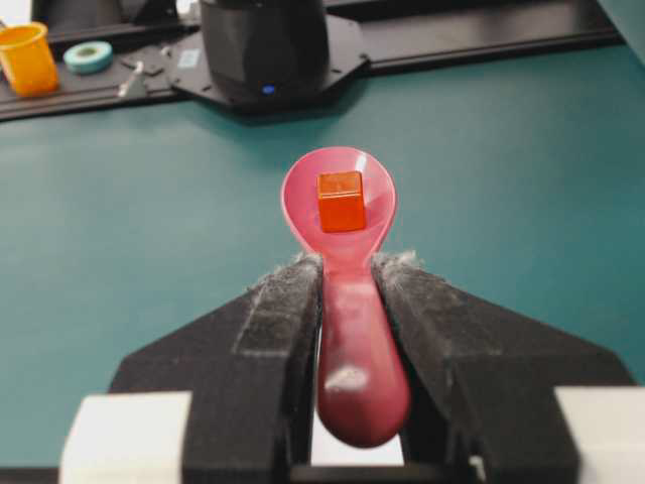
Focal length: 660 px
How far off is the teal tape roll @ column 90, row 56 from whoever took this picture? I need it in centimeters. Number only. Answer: 72.9
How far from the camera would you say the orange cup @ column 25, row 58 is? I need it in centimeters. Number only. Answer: 66.7
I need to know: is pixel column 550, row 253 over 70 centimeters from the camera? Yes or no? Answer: no
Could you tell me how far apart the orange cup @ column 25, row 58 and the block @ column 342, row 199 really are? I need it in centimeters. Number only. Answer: 60.1
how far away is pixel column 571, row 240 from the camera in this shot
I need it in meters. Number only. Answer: 0.468
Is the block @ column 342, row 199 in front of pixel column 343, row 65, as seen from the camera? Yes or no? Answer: yes
